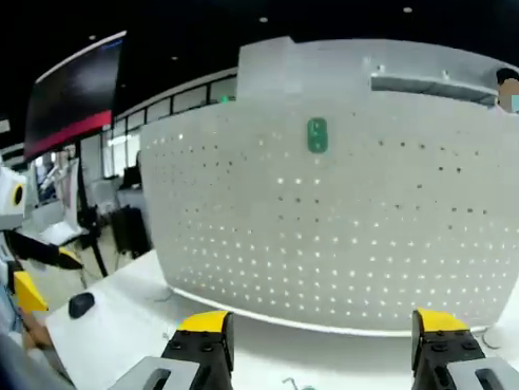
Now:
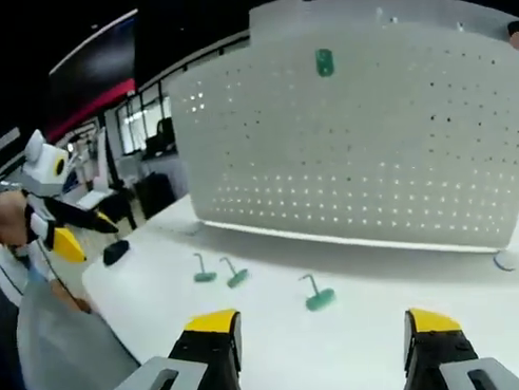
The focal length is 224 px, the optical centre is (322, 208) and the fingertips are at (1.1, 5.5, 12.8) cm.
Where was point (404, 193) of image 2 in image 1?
[396, 274]
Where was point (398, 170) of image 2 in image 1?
[390, 248]
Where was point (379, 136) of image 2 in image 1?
[373, 215]
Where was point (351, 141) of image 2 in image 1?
[341, 220]
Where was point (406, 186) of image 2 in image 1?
[399, 266]
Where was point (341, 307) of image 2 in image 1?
out of view
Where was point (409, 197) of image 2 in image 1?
[401, 276]
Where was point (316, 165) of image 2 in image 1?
[300, 242]
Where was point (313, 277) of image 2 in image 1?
[293, 377]
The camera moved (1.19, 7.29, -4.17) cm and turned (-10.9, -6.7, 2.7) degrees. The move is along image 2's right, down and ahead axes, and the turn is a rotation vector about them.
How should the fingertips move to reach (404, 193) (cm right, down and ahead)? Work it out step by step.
Match in image 1: (396, 274)
Lens distortion: too large to triangulate
Depth ~ 34.3 cm
Right of the camera ~ 13.2 cm
Down from the camera ~ -2.3 cm
Offset = (right, down, depth) - fingertips = (13.2, -2.3, 34.3) - (1.1, 5.5, 12.8) = (12.1, -7.8, 21.5) cm
Between the fingers? no
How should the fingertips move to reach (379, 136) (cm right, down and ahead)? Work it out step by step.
Match in image 1: (373, 215)
Lens distortion: too large to triangulate
Depth ~ 31.4 cm
Right of the camera ~ 8.4 cm
Down from the camera ~ -10.6 cm
Offset = (right, down, depth) - fingertips = (8.4, -10.6, 31.4) - (1.1, 5.5, 12.8) = (7.3, -16.1, 18.6) cm
Between the fingers? no
